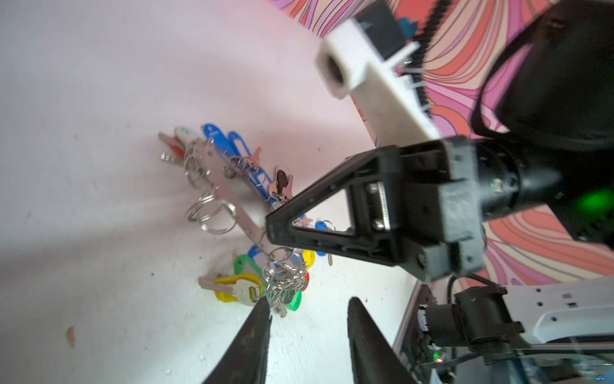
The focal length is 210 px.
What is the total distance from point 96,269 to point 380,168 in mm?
190

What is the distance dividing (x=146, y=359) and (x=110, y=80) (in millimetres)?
215

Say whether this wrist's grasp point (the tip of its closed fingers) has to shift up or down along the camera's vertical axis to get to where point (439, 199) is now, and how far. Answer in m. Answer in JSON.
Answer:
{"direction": "up", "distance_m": 0.046}

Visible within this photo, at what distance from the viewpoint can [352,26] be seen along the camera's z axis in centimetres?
12.3

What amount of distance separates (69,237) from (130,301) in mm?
54

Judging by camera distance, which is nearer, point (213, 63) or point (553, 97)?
point (553, 97)

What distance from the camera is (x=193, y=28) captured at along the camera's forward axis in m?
0.299

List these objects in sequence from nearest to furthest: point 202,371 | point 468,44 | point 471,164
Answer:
point 471,164 < point 202,371 < point 468,44

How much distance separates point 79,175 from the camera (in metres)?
0.152

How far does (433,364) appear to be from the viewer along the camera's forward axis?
366 mm

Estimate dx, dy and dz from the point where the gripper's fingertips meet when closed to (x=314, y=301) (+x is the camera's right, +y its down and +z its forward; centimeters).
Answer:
(0.8, 7.5, 16.3)

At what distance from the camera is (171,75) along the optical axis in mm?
241

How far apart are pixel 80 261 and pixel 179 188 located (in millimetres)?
79

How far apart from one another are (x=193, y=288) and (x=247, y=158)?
0.147 m

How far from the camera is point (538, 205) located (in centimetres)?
15.0

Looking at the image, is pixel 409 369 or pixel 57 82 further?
pixel 409 369

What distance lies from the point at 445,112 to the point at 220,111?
609 mm

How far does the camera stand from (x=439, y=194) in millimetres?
100

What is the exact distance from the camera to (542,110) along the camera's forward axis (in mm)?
116

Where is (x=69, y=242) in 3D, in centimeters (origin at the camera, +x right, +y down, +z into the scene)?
(-15.2, 3.2, 13.6)

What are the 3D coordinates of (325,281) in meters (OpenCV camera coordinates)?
(0.021, 0.114, 0.282)

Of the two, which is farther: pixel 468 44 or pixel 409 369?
pixel 468 44

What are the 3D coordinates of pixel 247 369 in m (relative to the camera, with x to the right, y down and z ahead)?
(-0.018, 0.048, 0.061)

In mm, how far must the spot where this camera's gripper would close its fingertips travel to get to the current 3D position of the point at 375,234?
57

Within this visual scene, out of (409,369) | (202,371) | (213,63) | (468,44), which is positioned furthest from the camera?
(468,44)

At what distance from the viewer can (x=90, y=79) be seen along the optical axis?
0.182m

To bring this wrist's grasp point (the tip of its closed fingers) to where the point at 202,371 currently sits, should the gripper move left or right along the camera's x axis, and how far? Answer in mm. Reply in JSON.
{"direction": "left", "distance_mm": 77}
